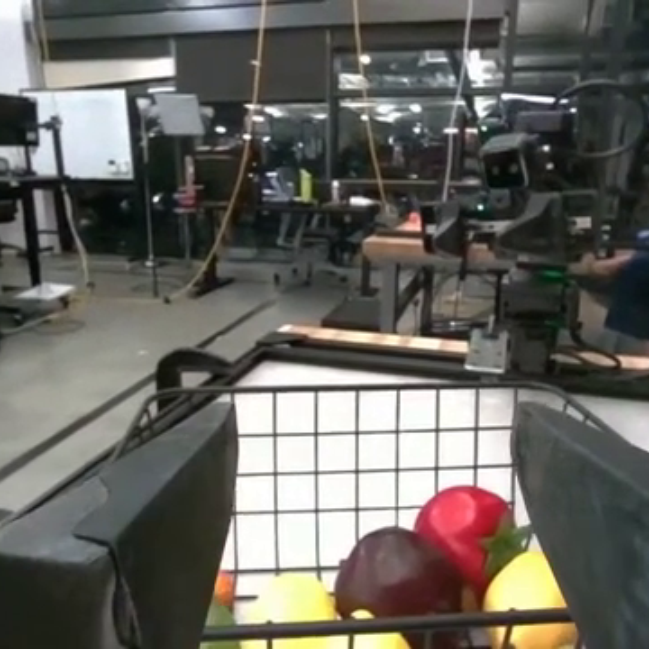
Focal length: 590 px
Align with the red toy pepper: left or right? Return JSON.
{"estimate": "right"}
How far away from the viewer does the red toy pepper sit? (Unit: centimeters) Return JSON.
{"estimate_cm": 36.0}
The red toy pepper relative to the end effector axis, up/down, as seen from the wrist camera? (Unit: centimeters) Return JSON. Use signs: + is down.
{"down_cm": 18.0}
